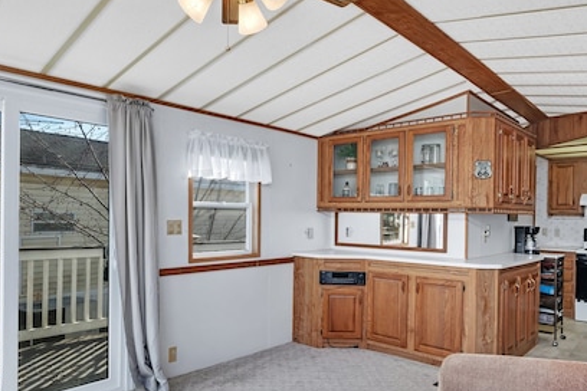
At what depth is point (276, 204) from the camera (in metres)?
4.60

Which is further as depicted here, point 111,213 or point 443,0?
point 111,213

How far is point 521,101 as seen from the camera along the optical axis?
179 inches

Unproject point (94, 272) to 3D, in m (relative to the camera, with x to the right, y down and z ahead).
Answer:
(-1.66, 0.64, 3.71)

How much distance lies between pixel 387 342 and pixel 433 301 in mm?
627

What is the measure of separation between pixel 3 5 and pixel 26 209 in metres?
1.36

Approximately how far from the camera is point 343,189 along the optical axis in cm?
498

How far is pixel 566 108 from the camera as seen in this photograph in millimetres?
4842

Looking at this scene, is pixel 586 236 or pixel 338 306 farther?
pixel 586 236

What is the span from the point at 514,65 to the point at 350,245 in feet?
7.90

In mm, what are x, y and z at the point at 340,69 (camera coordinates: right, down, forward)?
(330, -911, 3420)

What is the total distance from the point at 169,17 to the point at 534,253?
15.4ft

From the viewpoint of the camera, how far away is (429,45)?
313 cm

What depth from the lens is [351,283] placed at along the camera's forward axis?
454 cm

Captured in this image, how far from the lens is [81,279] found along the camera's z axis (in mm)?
3679

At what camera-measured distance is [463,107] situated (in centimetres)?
439

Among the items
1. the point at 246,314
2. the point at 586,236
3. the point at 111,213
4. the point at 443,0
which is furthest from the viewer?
the point at 586,236

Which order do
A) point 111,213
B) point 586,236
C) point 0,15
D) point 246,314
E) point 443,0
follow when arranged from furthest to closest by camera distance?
point 586,236
point 246,314
point 111,213
point 443,0
point 0,15

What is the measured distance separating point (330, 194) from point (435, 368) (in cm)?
199

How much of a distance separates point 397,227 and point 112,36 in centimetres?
334

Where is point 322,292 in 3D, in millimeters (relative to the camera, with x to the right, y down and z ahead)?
(282, 968, 4574)

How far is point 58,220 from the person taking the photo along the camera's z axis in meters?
3.21

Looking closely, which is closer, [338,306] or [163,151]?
[163,151]
